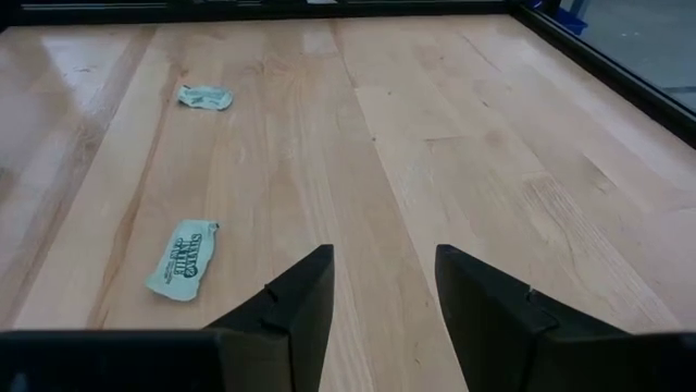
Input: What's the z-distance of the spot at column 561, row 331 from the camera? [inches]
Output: Its depth is about 2.3 inches.
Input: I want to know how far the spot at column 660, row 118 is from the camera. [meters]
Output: It's roughly 0.357 meters from the lens.
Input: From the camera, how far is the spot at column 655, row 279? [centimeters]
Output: Maybe 22.7 centimeters.
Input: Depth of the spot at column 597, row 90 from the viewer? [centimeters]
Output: Maybe 40.1 centimeters.
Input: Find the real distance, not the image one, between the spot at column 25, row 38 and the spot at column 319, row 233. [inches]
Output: About 19.1 inches, straight-line.
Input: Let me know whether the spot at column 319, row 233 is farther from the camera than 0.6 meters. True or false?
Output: false
